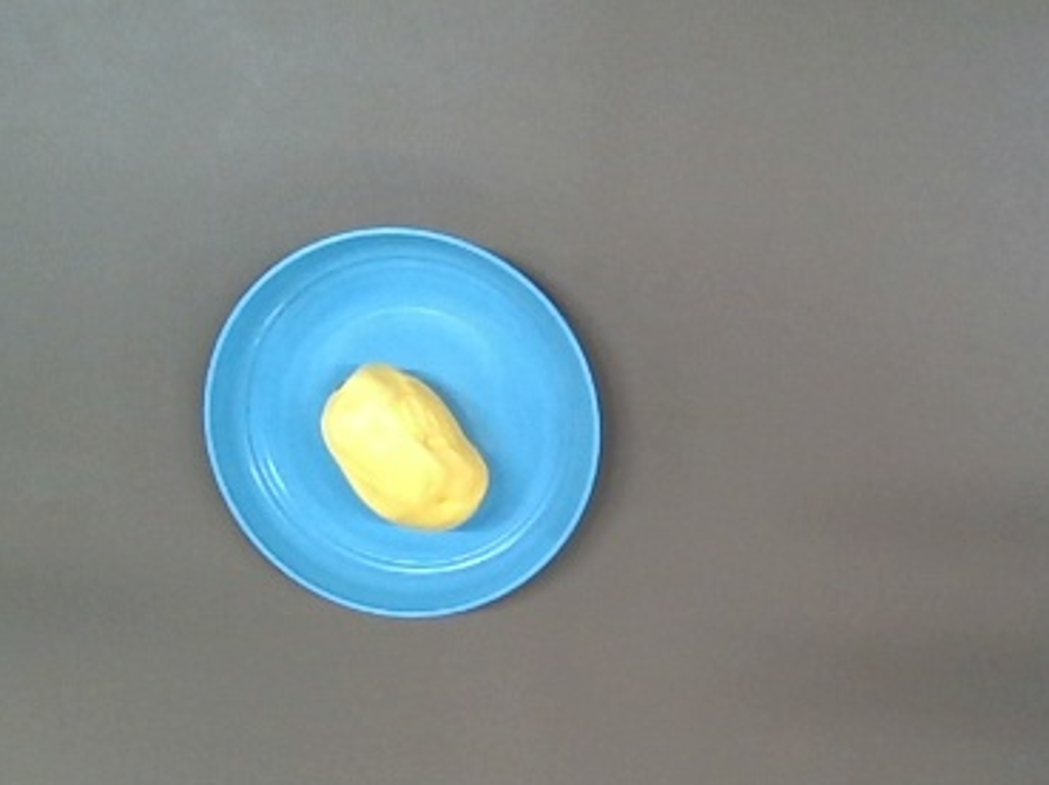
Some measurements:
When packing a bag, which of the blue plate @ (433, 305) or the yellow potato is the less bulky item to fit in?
The yellow potato
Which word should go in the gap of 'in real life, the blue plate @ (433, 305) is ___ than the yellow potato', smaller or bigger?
Bigger
